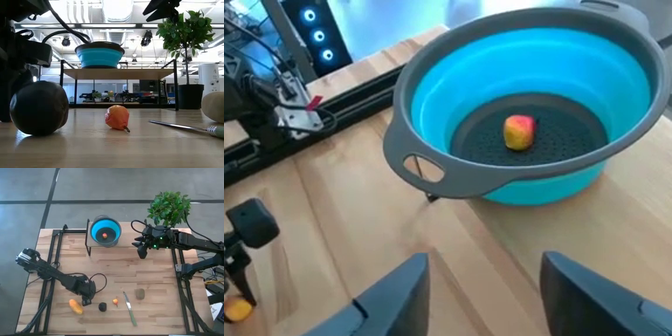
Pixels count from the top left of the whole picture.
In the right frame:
Compute the depth of the tiny red fruit at (518, 130) in camera coordinates. Use millimeters. No need to be exact. Just the number.

325

Judging by the image, how wide do you think the tiny red fruit at (518, 130) is (millimeters)? No need to be exact. Just the number.

27

